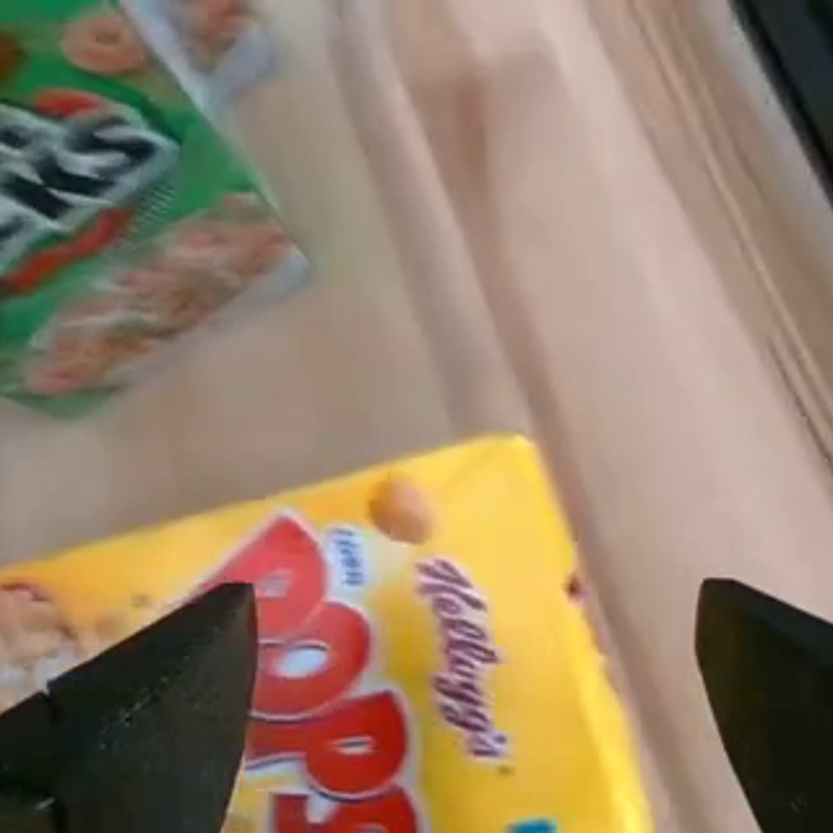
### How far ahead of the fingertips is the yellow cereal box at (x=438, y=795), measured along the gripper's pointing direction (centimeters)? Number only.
1.1

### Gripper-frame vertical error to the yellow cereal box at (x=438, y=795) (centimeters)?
down 4.0

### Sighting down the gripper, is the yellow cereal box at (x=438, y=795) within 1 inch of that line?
No

